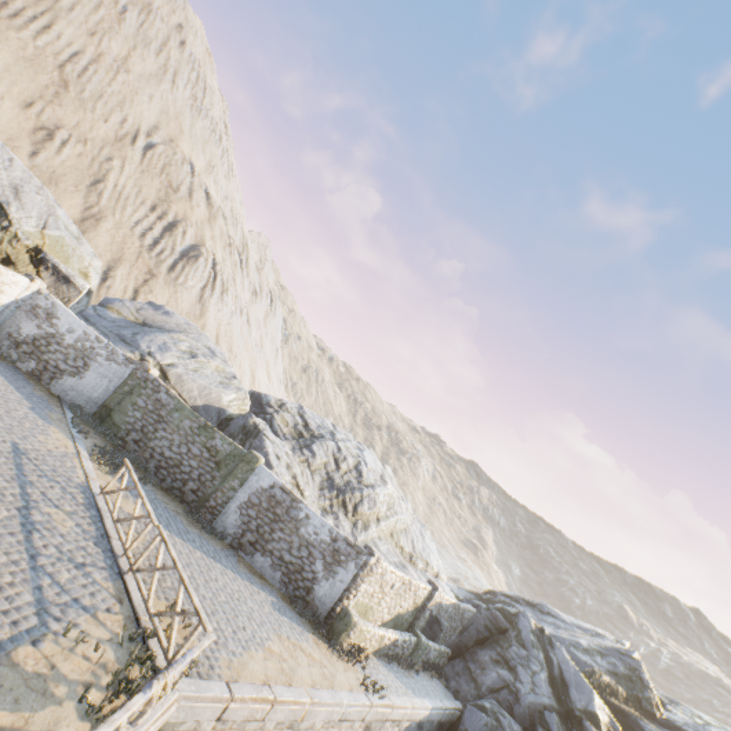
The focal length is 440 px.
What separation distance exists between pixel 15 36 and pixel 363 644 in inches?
2213

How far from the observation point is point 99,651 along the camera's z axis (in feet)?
26.8

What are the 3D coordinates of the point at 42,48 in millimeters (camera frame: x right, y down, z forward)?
(-31031, -30400, 42057)

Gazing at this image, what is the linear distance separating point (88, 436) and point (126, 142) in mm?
44661

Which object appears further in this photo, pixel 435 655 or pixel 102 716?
pixel 435 655

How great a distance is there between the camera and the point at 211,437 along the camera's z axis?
18.3 meters

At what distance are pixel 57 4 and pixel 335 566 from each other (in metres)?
61.4

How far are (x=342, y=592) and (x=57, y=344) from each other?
612 inches

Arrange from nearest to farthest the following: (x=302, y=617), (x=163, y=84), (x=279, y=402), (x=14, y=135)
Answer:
(x=302, y=617), (x=279, y=402), (x=14, y=135), (x=163, y=84)

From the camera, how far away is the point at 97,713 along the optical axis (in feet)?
22.9

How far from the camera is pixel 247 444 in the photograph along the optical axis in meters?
20.6

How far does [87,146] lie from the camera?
43057 mm

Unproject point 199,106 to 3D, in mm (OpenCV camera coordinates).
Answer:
(-26337, -41030, 69360)

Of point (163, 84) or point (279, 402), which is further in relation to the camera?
point (163, 84)

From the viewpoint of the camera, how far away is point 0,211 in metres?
19.2

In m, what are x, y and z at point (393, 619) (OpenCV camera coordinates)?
(1.24, 11.10, 19.52)

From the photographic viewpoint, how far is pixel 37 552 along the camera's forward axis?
368 inches

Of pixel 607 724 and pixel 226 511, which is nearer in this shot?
pixel 226 511

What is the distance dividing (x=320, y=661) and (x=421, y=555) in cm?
1609

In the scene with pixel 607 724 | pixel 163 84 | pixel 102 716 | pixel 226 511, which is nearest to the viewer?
pixel 102 716

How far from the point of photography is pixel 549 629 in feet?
83.9

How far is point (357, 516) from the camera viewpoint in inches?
969

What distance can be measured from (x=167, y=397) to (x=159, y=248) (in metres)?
32.2
